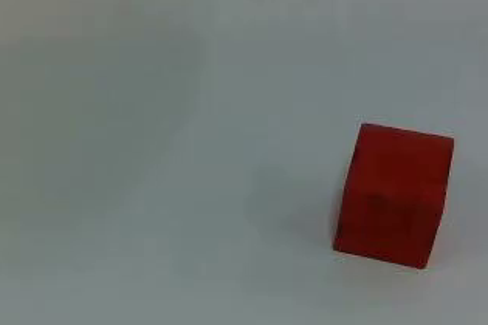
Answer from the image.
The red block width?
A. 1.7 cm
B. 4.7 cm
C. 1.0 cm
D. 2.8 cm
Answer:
B.
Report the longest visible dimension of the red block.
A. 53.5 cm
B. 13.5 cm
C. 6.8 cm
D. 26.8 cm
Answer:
C.
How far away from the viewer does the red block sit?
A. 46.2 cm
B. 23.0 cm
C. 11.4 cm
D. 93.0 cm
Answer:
A.
